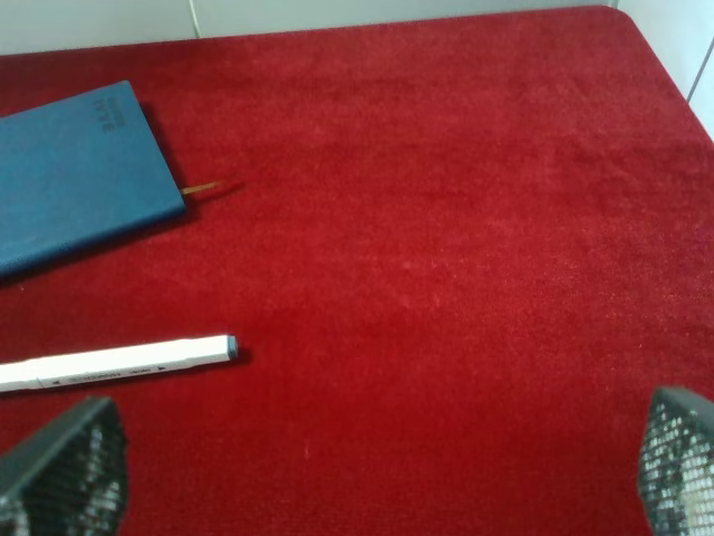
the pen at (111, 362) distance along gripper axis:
25.5 centimeters.
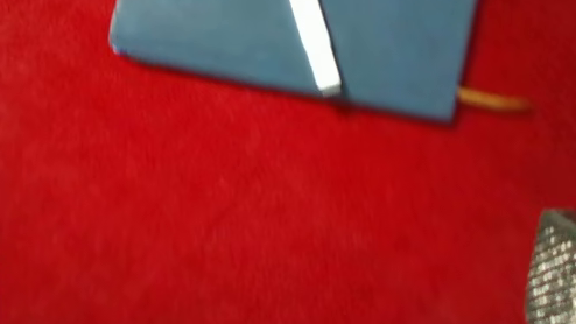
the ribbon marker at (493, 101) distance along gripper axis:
29.1 centimeters.
